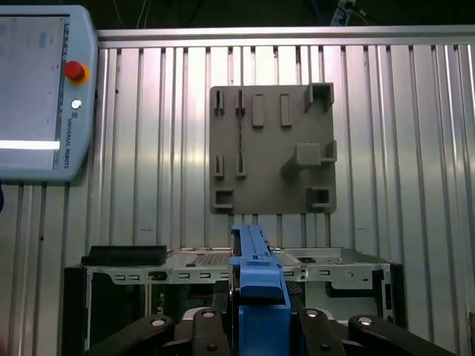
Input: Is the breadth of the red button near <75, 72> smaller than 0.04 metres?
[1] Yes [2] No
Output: [1] Yes
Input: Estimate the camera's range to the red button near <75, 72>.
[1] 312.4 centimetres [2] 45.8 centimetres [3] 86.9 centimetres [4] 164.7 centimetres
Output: [2] 45.8 centimetres
